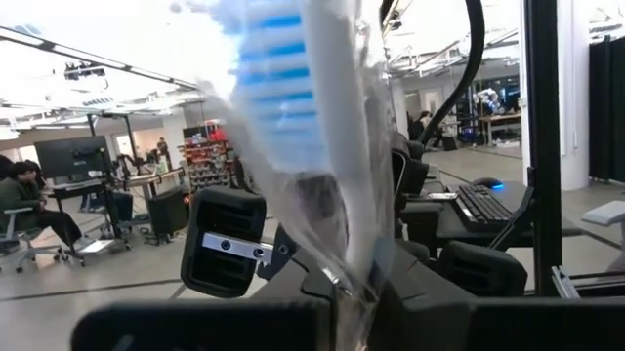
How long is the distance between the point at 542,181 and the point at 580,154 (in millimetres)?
3895

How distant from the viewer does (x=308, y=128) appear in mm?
68

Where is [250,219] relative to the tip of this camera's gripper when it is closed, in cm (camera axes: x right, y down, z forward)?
(-5.0, 0.7, 8.7)

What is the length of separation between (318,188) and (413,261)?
0.029 metres

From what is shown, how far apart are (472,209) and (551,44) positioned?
0.574m

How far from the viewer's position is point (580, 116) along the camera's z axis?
3.438 metres

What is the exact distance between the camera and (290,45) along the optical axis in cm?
6.3

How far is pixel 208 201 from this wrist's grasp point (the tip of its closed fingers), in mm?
112

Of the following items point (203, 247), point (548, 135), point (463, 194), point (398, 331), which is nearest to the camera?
point (398, 331)

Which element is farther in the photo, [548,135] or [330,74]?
[548,135]

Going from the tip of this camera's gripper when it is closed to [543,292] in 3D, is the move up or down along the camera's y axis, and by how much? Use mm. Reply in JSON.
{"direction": "down", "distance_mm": 199}

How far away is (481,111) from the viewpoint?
4888 mm

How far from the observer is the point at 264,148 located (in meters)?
0.072

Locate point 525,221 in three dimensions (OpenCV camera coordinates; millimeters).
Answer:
(390, 80, 580)

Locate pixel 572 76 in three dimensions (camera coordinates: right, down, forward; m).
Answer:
(2.767, -1.101, 3.359)

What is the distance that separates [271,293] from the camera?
6.0 centimetres

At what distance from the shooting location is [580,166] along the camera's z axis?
3490 millimetres

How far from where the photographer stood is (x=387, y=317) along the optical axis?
0.068m

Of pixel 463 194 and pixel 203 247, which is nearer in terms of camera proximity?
pixel 203 247

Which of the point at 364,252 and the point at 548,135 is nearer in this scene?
the point at 364,252

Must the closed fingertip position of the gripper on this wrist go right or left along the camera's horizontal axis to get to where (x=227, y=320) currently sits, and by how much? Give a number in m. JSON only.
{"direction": "left", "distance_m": 0.020}

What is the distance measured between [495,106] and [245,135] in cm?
565.2

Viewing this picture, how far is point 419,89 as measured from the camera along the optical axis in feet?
15.790

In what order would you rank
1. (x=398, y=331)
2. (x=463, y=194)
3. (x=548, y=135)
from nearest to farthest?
1. (x=398, y=331)
2. (x=548, y=135)
3. (x=463, y=194)

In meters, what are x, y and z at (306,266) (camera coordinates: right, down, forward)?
(-0.002, 0.020, 0.072)

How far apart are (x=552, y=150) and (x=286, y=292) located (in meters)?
0.627

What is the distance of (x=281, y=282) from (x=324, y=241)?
1.4cm
